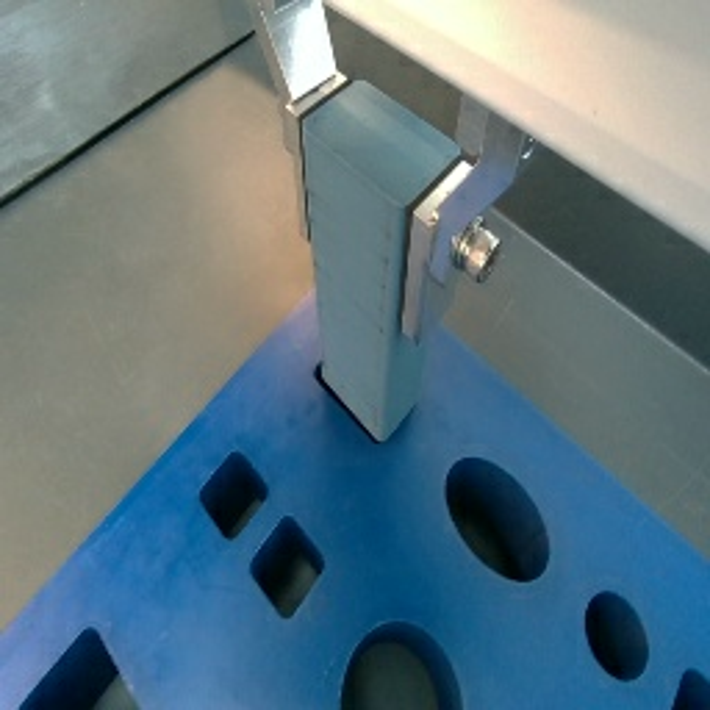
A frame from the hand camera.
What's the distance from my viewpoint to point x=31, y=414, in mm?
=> From the viewpoint of this photo, point x=31, y=414 is 251 mm away.
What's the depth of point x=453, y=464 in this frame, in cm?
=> From the lens, point x=453, y=464 is about 19 cm away.
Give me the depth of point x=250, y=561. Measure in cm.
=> Looking through the camera, point x=250, y=561 is about 17 cm away.
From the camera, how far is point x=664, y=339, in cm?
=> The depth of point x=664, y=339 is 27 cm.
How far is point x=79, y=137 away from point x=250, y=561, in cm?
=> A straight line from point x=79, y=137 to point x=250, y=561 would be 32 cm long.
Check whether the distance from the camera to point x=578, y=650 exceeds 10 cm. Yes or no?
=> yes
